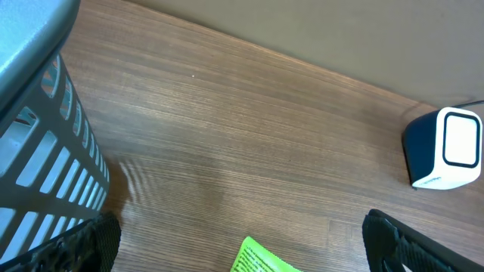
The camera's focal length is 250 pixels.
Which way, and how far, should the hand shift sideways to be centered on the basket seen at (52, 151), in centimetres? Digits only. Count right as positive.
-10.4
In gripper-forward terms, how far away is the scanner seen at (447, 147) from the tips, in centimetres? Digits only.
25.7
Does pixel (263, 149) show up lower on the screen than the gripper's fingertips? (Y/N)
N
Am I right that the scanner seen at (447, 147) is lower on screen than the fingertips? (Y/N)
N
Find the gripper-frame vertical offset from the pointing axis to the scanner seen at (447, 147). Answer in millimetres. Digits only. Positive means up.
-107
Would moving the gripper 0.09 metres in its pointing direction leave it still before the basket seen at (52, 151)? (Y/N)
N
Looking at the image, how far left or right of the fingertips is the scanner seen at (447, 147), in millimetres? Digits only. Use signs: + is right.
+313
